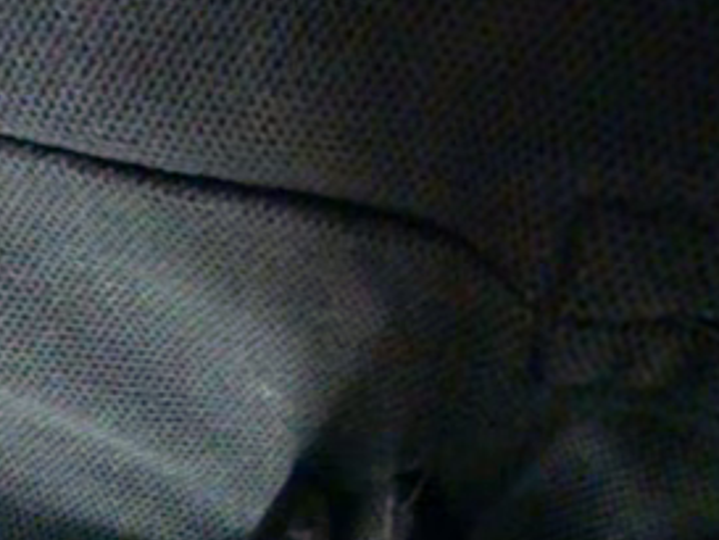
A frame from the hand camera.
the point at (x=51, y=480) depth from viewpoint: 11 centimetres
the point at (x=46, y=338) minus the point at (x=135, y=3) depth: 2 centimetres
the point at (x=665, y=478) distance from viewpoint: 8 centimetres
estimated 3D distance, the point at (x=572, y=435) to the point at (x=135, y=3): 5 centimetres
the point at (x=572, y=435) depth estimate: 8 centimetres
the point at (x=704, y=491) distance from viewpoint: 8 centimetres
the point at (x=17, y=241) camera depth: 8 centimetres
